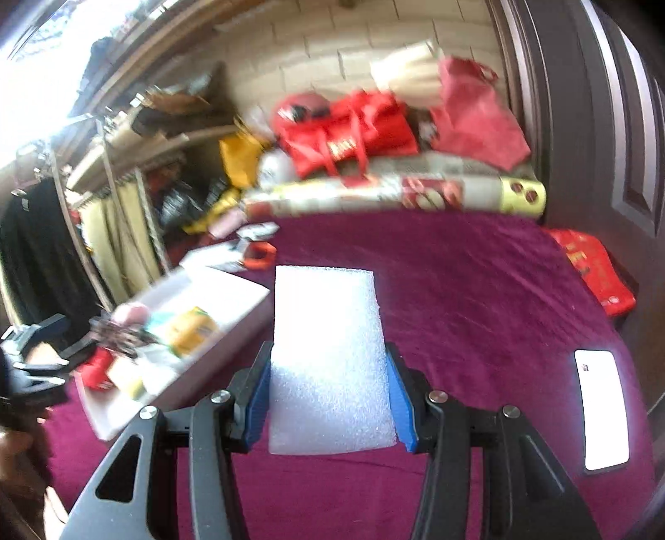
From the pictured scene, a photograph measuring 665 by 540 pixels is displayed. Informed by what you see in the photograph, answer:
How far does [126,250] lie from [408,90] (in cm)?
151.6

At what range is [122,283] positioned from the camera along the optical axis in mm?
1208

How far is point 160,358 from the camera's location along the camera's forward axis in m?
0.258

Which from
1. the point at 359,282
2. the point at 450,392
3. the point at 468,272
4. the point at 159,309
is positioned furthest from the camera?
the point at 159,309

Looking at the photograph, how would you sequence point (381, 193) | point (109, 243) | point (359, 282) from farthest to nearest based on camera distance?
point (109, 243), point (381, 193), point (359, 282)

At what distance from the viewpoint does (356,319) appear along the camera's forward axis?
117 mm

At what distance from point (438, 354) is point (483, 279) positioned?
6.55 inches

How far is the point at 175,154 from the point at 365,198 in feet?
3.305

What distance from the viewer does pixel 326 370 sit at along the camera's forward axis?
0.099 meters

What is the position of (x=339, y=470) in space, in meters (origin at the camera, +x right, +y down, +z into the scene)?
(0.007, 0.163, 0.163)

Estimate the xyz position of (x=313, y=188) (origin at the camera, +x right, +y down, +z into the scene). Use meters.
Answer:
(-0.053, -0.227, 0.691)

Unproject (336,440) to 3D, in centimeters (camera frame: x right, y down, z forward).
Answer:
(0.2, 6.8, 8.7)

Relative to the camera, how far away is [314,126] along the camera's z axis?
70.8cm

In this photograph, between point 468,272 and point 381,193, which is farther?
point 381,193

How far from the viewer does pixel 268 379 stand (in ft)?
0.303

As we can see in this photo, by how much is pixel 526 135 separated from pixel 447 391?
827mm

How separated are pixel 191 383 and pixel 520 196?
29.36 inches

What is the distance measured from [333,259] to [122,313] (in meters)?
0.380

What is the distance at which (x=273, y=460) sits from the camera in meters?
0.175

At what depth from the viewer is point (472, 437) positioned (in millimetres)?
59

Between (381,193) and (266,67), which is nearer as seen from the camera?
(381,193)

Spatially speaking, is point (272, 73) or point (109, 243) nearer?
point (272, 73)

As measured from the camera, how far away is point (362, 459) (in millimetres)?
169
